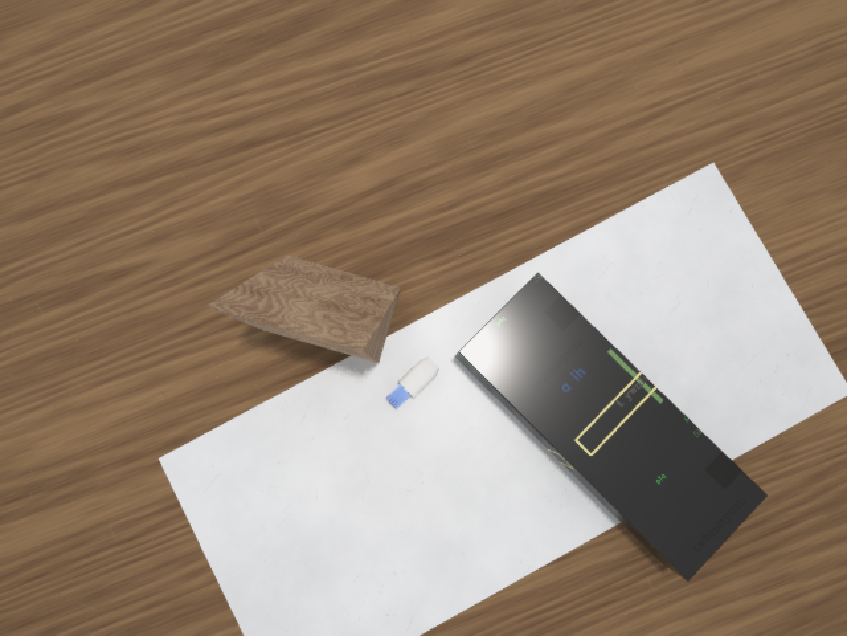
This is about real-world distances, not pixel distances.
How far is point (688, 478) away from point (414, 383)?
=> 0.200 m.
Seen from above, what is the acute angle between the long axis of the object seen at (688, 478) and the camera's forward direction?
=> 44 degrees.
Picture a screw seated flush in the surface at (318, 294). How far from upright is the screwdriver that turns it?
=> 66 degrees.
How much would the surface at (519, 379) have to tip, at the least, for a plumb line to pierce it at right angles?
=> 0 degrees.
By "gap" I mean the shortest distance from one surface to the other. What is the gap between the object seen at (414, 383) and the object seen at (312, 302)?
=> 0.020 m.
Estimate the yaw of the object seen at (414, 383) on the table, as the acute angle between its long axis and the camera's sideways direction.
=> 43 degrees.
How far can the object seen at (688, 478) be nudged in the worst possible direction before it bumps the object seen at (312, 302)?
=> 0.054 m.
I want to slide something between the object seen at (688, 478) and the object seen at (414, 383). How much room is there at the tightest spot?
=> 0.015 m.
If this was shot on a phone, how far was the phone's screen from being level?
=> 7 degrees.
